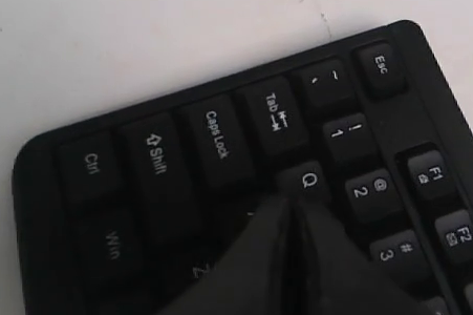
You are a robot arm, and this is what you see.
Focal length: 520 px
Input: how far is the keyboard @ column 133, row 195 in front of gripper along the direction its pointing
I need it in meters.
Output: Approximately 0.032 m.
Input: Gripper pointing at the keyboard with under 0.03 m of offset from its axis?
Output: no
